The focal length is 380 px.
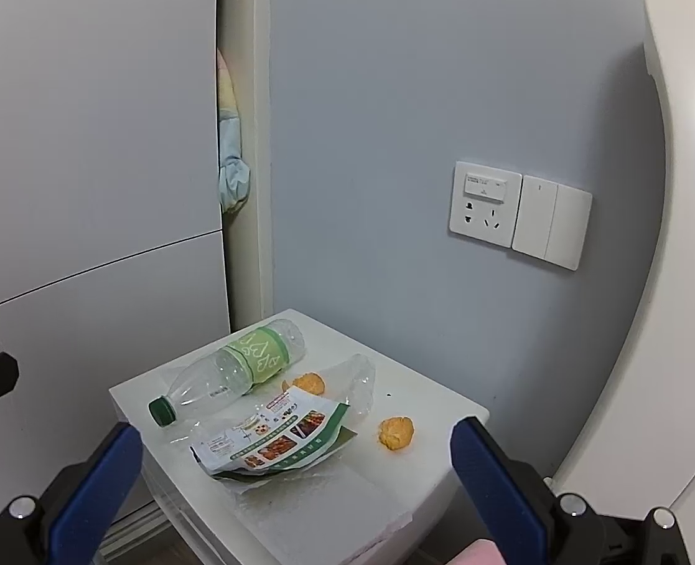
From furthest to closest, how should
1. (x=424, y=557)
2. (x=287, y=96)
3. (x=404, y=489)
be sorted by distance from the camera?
(x=424, y=557), (x=287, y=96), (x=404, y=489)

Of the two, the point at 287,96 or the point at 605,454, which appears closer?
the point at 605,454

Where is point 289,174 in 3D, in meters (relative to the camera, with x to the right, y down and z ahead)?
(-0.091, -0.179, 0.608)

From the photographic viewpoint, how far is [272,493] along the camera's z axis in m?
0.30

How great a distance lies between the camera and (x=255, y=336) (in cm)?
46.0

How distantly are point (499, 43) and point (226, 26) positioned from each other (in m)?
0.44

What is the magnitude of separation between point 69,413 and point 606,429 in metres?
0.71

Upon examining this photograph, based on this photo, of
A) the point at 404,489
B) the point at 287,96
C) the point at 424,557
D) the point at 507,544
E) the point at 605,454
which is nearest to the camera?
the point at 507,544

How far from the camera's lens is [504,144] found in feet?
1.29

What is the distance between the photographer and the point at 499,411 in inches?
19.09

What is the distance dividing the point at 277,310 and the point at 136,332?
0.27 metres

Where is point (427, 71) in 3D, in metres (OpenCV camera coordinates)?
(0.106, -0.261, 0.417)

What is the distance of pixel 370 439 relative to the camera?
1.304 feet

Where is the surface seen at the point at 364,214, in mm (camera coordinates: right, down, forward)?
(26, -97, 544)

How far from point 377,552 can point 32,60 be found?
67.8cm

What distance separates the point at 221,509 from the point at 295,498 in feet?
0.24

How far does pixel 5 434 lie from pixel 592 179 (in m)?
0.86

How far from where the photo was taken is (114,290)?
506mm

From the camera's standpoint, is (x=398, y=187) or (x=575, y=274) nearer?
(x=575, y=274)

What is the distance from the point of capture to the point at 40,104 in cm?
33.4

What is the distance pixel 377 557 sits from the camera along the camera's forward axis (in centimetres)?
28.1

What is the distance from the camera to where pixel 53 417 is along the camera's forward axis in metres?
0.45
